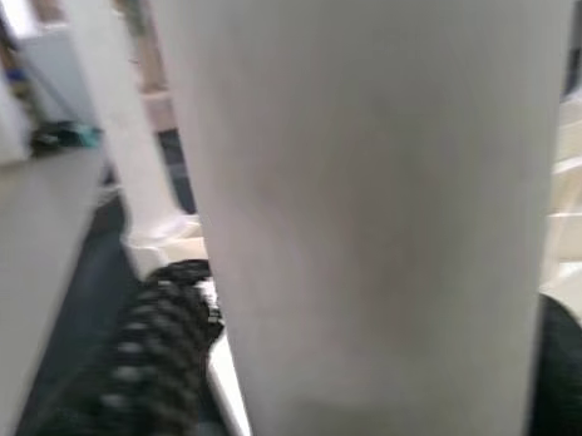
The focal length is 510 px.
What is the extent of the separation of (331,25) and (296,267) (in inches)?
0.96

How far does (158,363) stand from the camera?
0.209ft

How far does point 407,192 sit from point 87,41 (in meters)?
0.308

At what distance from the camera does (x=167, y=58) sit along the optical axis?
0.059 meters

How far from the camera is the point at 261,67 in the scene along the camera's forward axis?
0.170 feet

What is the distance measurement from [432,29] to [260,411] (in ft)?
0.159

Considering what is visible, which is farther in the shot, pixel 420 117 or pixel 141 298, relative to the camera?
pixel 141 298

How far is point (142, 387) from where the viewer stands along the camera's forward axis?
60 mm

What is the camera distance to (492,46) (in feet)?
0.166

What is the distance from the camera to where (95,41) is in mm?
313

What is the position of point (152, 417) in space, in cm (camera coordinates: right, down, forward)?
(-1.6, 2.3, 5.9)

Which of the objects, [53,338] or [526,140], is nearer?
[526,140]

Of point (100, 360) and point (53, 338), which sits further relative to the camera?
point (53, 338)

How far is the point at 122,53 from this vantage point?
0.321 metres

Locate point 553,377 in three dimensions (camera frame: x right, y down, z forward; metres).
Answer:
(0.031, 0.019, 0.061)

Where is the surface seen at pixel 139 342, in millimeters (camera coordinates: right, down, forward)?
(-20, 16, 65)

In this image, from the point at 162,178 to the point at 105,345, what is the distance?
1.004 ft

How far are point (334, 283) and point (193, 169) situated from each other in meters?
0.021

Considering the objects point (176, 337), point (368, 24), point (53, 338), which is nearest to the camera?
point (368, 24)

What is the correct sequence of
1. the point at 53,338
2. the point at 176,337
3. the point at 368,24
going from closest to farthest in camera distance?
the point at 368,24 → the point at 176,337 → the point at 53,338

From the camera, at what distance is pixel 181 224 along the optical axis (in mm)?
387

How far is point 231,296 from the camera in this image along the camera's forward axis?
0.198 ft
